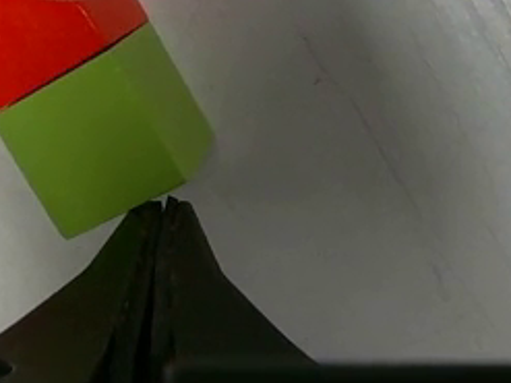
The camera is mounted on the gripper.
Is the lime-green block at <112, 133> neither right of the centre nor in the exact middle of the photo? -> yes
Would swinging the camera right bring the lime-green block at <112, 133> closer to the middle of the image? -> no
